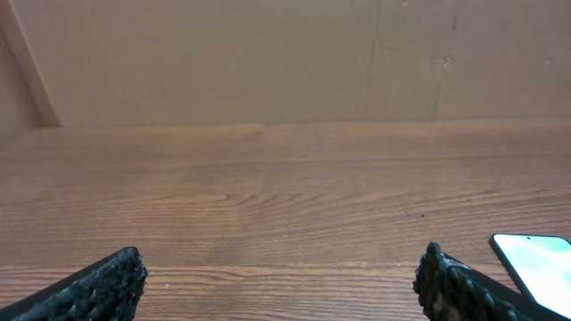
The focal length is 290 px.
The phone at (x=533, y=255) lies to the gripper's right.
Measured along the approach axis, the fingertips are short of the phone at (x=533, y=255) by 0.151m.
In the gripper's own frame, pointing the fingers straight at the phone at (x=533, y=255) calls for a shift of 0.254m right and 0.144m down.
